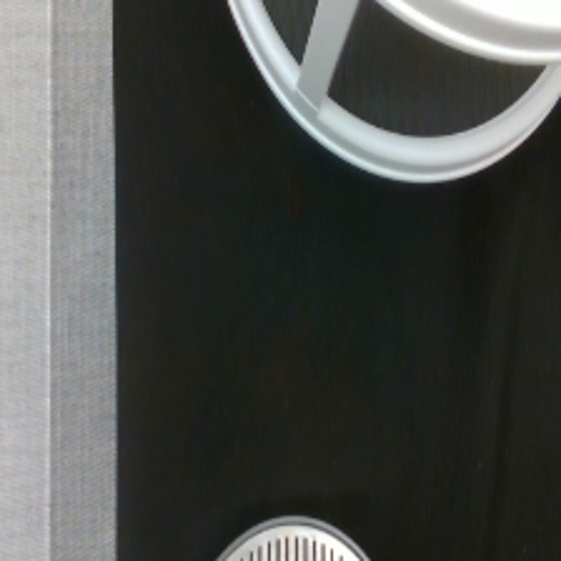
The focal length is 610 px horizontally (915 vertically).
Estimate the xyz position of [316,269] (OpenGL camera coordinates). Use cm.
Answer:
(1.9, 0.6, -43.6)

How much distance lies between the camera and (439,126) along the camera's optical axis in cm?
44.0

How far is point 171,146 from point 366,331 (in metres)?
0.163

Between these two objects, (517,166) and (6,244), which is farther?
(517,166)

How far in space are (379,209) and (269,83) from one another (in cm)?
9.9

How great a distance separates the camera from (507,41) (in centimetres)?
28.3

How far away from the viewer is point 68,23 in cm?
43.3

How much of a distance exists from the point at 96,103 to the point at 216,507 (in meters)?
0.202

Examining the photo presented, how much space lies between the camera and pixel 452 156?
1.436 ft

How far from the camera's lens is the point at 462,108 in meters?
0.444

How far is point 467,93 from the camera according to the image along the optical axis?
445mm

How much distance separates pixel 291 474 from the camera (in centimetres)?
41.9

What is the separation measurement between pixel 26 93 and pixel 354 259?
239 mm

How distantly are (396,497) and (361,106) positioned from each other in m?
0.183

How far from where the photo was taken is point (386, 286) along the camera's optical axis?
44.1 cm

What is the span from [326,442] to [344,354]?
0.042 metres

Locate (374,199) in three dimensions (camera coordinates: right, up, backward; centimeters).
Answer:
(6.2, 4.0, -44.6)

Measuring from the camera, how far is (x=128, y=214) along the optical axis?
16.69 inches

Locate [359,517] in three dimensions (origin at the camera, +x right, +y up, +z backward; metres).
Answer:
(0.048, -0.108, -0.421)

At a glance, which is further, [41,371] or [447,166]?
[447,166]

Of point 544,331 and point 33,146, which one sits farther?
point 544,331
